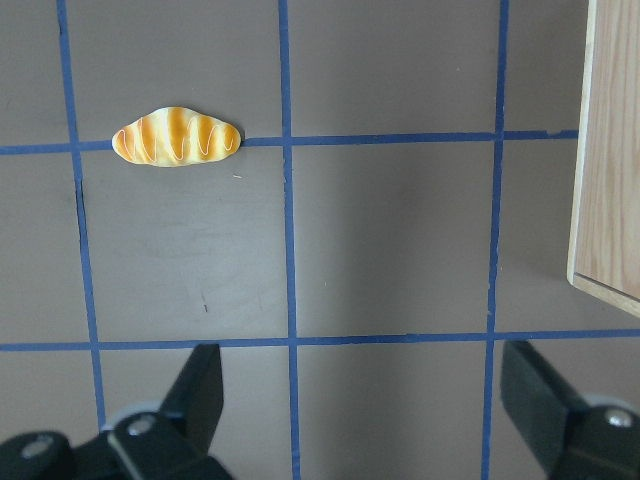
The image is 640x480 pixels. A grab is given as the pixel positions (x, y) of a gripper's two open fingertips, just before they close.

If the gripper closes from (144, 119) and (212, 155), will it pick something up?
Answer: No

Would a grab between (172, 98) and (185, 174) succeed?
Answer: Yes

